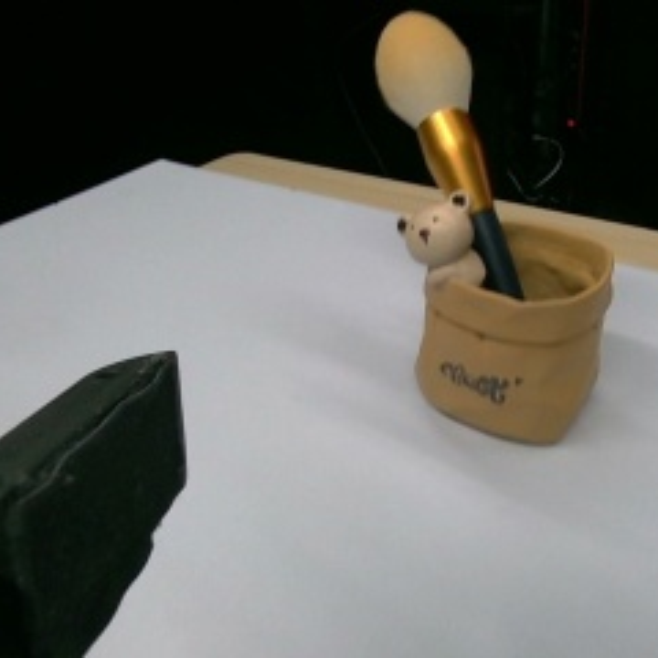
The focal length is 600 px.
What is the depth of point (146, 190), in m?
0.58
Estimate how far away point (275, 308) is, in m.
0.38
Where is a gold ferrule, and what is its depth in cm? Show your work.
Pixel: (448, 141)
Edges: (431, 170), (480, 153)
Size in the image = √((480 - 431)² + (170 - 153)²) = 52 px
Actual size ≈ 2.2 cm
Depth = focal length × actual size / size in the image = 600 × 2.2 / 52 = 25.4 cm
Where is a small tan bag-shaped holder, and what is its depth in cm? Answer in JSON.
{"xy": [511, 349], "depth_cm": 23.6}
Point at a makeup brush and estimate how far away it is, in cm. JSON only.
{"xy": [420, 53], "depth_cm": 27.2}
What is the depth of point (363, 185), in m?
0.58
